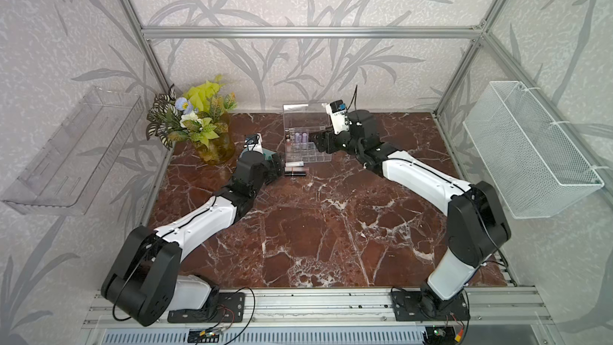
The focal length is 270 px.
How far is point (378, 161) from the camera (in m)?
0.637
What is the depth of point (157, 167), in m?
1.111
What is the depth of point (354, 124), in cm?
68.5
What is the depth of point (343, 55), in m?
1.062
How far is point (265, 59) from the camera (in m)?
1.073
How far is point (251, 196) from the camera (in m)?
0.671
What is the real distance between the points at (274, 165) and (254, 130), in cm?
42.6
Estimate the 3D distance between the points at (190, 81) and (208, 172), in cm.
39.3
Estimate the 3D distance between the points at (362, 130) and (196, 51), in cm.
72.2
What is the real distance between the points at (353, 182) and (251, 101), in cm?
57.2
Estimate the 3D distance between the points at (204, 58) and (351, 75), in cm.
59.3
